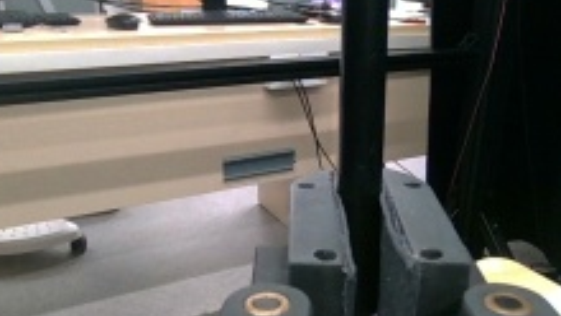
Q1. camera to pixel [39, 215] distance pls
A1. 1.31 m

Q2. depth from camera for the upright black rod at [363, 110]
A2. 0.09 m

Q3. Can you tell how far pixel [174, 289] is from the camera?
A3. 1.62 m

